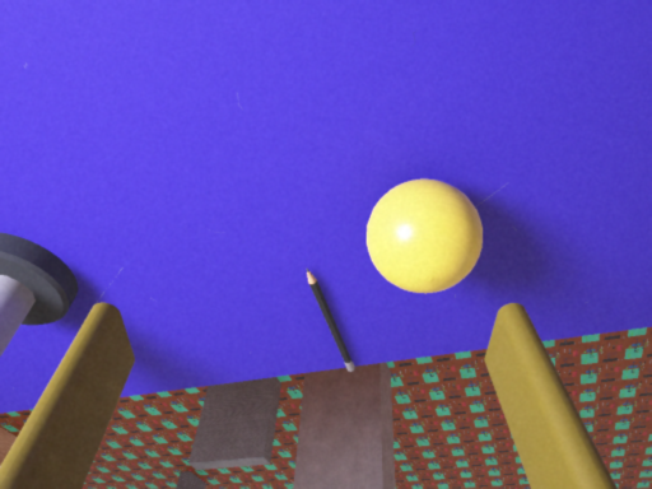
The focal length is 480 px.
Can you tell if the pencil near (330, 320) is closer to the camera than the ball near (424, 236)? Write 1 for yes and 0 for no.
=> 0
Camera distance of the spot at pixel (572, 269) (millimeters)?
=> Maybe 343 mm.
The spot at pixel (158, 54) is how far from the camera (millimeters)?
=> Close to 251 mm.
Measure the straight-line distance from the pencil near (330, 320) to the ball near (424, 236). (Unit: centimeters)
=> approx 16.1 cm
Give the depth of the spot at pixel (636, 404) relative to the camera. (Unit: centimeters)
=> Its depth is about 226.4 cm.
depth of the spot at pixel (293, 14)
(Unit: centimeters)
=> Estimated at 23.3 cm.
